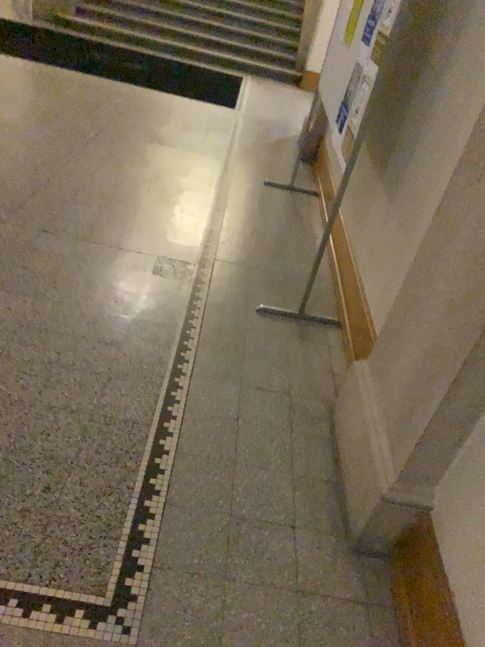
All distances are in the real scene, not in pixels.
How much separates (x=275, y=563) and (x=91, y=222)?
209 centimetres

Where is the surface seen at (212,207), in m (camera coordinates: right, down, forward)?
(-0.19, -0.71, 3.48)

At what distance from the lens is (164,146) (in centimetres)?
425

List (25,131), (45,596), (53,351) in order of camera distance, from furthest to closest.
(25,131), (53,351), (45,596)

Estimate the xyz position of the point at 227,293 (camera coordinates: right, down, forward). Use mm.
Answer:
(-71, -115, 2635)

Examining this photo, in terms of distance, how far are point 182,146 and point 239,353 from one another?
8.65 feet

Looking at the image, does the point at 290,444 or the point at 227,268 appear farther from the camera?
the point at 227,268

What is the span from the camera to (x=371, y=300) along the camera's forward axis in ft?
8.01

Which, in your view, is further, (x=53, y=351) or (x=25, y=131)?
(x=25, y=131)

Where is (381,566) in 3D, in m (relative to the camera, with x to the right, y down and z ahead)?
(0.41, 0.73, 1.56)

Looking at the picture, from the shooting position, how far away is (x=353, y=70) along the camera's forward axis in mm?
2768

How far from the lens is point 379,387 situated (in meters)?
1.73

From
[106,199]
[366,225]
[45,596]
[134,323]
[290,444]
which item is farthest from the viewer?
[106,199]

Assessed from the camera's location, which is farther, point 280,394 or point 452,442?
point 280,394

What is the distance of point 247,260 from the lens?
2.97 metres

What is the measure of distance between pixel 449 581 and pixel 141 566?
30.5 inches

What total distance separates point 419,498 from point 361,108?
155 cm

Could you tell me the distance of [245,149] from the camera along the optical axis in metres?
4.69

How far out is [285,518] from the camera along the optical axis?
5.36 feet

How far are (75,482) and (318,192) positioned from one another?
3001 mm

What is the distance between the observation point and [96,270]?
8.36 ft

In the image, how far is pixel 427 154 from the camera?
2.09m

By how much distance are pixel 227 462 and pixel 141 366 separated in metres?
0.53
